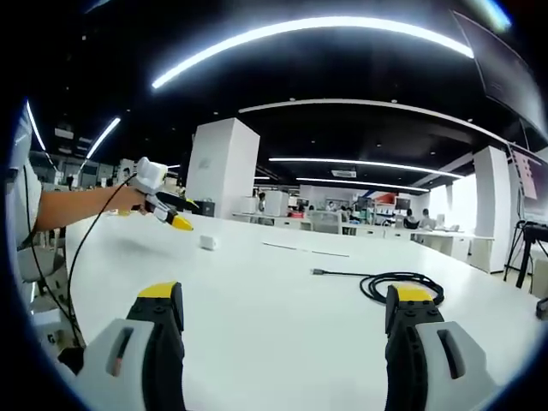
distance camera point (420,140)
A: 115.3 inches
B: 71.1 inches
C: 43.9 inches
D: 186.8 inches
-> A
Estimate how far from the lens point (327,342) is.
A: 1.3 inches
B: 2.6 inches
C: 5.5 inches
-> C
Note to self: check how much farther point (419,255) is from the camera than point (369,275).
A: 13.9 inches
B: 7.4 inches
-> B
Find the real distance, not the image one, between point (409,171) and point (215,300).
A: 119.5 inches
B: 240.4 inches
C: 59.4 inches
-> B
